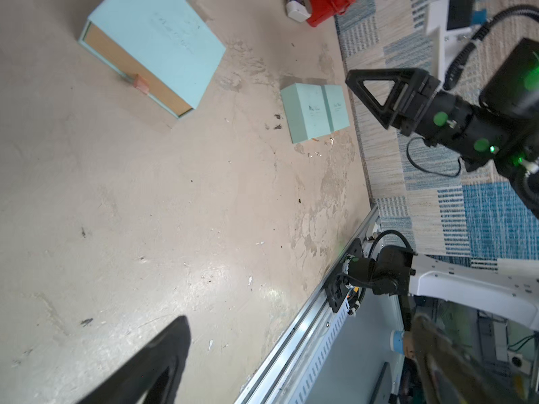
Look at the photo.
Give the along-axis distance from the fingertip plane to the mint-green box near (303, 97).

34.7cm

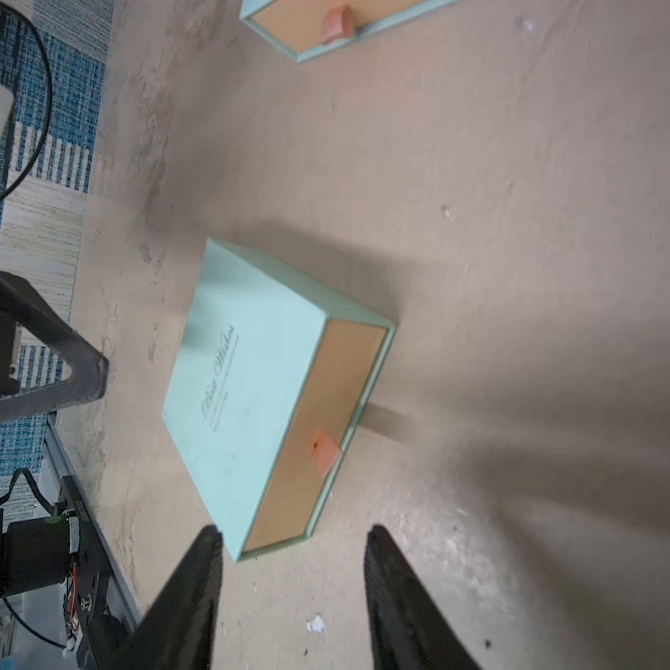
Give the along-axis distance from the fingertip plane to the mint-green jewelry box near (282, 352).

5.0cm

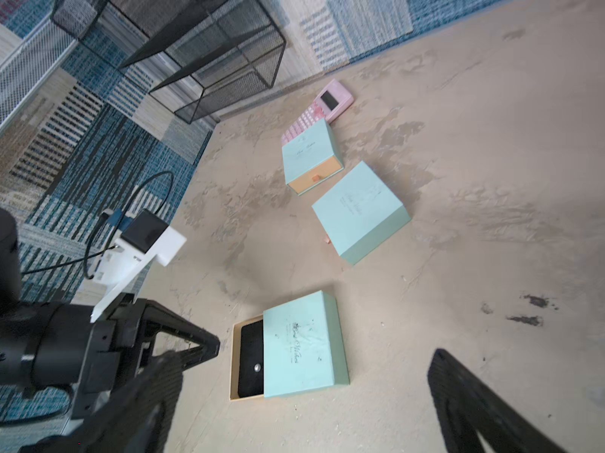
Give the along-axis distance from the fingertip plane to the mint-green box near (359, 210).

23.1cm

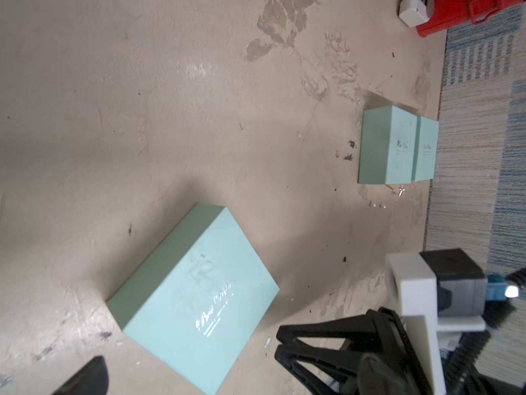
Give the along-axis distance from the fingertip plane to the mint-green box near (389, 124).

26.1cm

